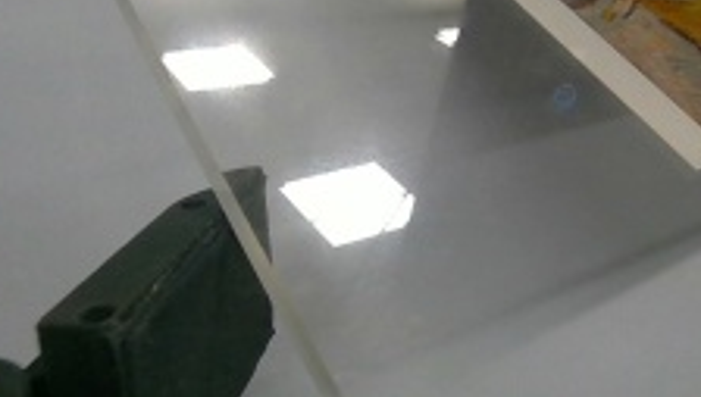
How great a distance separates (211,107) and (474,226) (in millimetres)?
65

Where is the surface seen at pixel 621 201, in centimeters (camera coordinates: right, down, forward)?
(7.6, 0.1, 18.3)

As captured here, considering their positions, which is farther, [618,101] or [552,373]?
[552,373]

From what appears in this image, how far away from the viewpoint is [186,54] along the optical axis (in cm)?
15.6

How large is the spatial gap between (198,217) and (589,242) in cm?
11.8

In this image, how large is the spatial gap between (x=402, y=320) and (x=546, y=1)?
0.08 meters

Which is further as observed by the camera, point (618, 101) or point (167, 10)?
point (167, 10)

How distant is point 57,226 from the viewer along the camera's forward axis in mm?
131

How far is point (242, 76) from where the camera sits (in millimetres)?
158

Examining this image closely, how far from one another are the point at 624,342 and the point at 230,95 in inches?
4.31

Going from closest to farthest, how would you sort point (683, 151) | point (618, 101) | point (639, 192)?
point (683, 151) < point (618, 101) < point (639, 192)

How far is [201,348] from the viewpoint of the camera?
3.12 inches

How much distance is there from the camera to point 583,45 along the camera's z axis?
0.14 m

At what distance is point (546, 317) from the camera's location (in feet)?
0.51

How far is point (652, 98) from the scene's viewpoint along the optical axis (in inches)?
4.91

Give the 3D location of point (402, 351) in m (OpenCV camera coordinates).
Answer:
(0.011, 0.031, 0.139)

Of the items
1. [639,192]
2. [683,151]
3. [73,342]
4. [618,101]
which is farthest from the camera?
[639,192]

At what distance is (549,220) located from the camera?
17.0 cm

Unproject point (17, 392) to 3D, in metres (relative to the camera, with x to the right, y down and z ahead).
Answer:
(-0.027, 0.016, 0.062)

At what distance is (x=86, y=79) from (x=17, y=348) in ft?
0.18

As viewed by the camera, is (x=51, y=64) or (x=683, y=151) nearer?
(x=683, y=151)

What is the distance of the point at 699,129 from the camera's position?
4.48 inches
